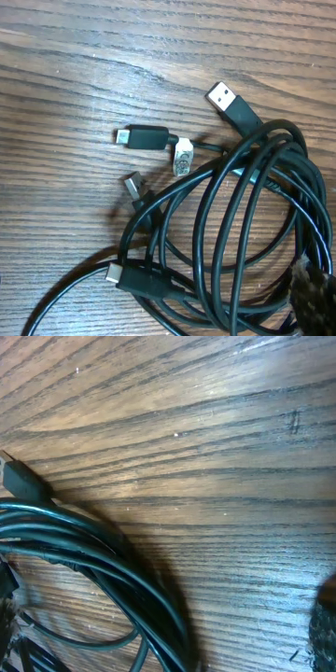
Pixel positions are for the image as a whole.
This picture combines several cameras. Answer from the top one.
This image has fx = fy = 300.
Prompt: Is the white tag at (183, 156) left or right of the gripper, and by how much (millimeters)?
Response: About 19 millimeters to the right, I think.

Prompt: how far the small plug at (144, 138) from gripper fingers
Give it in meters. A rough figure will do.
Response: Approximately 0.08 meters.

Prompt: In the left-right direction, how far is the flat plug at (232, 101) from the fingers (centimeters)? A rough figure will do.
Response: About 5 centimeters to the right, I think.

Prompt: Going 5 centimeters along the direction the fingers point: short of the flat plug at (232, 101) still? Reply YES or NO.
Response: YES

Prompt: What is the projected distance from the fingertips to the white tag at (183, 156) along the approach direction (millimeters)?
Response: About 82 millimeters, forward only.

